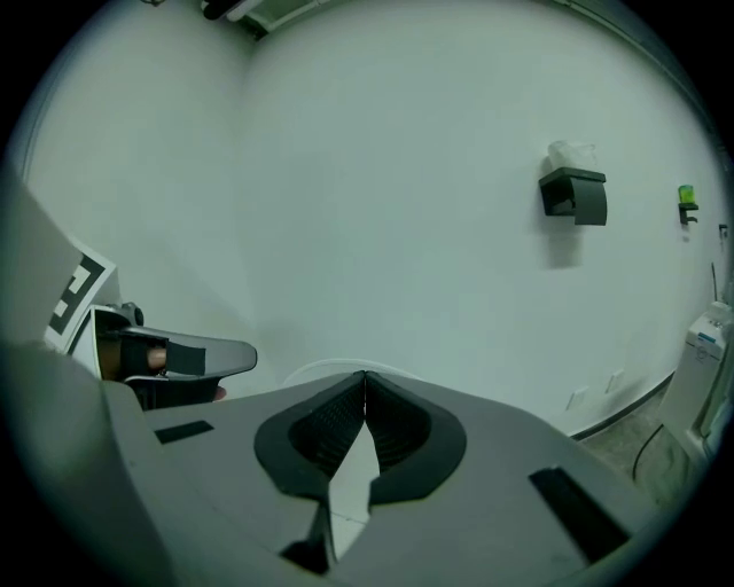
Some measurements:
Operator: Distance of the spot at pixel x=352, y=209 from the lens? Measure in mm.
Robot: 461
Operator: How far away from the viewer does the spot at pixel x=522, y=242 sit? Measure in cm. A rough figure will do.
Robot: 35
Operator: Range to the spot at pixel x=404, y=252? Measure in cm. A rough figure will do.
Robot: 45
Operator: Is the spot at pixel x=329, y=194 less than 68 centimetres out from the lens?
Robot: yes
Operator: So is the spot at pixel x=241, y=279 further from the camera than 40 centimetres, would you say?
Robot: yes
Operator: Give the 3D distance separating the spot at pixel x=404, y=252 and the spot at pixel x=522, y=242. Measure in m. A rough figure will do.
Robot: 0.32
